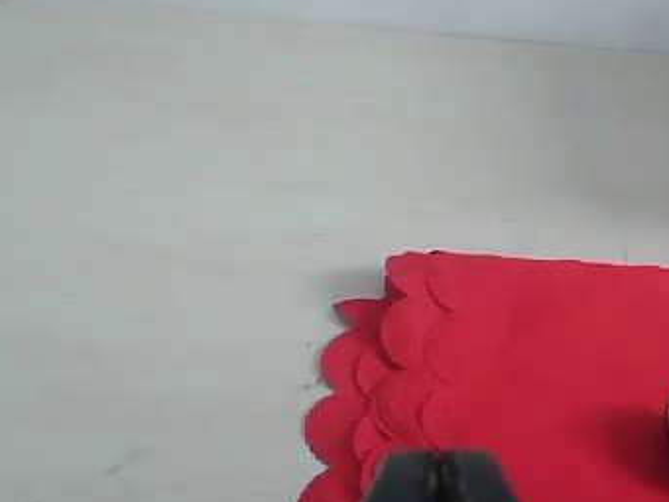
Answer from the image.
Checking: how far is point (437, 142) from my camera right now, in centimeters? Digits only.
54.3

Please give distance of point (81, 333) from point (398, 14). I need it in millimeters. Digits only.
361

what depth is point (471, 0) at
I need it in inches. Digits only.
25.8

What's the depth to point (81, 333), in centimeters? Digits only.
39.7

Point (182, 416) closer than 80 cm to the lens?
Yes.

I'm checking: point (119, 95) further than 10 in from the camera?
Yes.

